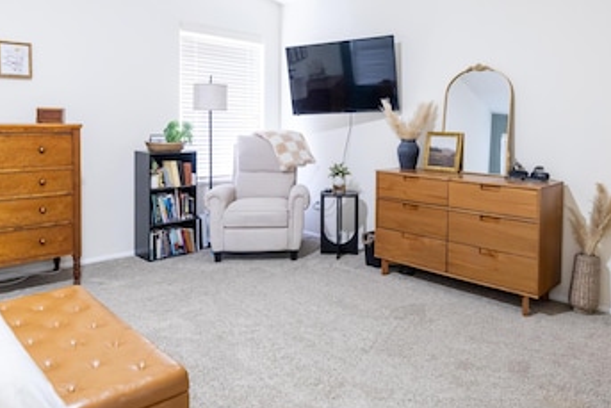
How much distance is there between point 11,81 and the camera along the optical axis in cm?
412

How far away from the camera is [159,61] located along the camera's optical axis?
473 cm

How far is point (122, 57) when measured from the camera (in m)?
4.54

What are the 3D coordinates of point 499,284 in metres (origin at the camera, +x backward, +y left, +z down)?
(-3.21, -1.27, 0.51)

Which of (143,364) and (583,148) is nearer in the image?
(143,364)

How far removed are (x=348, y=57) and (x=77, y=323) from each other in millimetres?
3145

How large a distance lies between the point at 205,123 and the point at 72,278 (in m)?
1.79

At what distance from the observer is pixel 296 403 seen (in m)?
2.31

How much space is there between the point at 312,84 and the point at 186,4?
4.52 feet

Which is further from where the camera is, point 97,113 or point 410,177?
point 97,113

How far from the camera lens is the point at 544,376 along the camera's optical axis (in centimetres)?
239

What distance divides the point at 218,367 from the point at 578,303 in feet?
7.10

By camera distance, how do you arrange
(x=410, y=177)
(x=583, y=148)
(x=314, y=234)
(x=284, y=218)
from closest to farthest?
(x=583, y=148) < (x=410, y=177) < (x=284, y=218) < (x=314, y=234)

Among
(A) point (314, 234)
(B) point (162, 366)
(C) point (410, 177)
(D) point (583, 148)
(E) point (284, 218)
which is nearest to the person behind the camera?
(B) point (162, 366)

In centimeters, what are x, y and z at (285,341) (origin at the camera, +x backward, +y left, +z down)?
(-293, 8, 73)

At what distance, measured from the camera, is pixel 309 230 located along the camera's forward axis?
5411mm

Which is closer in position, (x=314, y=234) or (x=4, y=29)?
(x=4, y=29)

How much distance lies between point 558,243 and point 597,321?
54 centimetres

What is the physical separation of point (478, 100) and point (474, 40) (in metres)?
0.47

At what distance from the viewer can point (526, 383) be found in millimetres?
2340

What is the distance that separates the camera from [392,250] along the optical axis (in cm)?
392

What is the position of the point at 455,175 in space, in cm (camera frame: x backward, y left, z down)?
(-362, -111, -21)

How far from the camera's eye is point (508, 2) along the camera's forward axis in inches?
133
